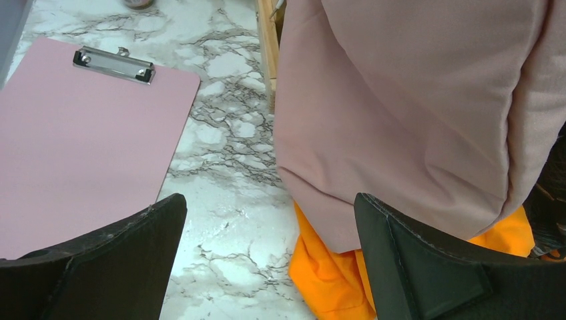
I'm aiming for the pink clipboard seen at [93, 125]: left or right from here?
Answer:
Relative to the end effector, the pink clipboard seen at [93, 125] falls on the left.
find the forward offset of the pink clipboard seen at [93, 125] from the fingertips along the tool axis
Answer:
The forward offset of the pink clipboard seen at [93, 125] from the gripper's fingertips along the tool axis is 17.2 cm.
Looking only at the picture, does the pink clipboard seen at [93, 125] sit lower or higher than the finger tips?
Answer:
In the picture, the pink clipboard seen at [93, 125] appears higher than the finger tips.
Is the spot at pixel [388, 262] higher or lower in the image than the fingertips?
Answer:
In the image, the spot at pixel [388, 262] appears lower than the fingertips.
